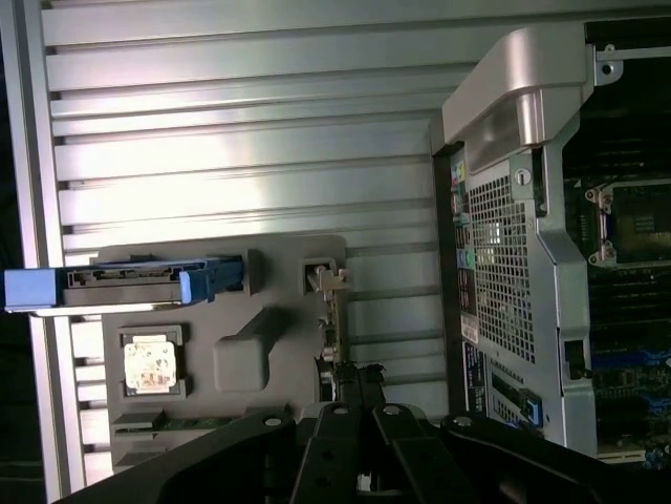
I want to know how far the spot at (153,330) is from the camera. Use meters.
approximately 0.352m

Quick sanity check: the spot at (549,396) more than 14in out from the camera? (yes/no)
no

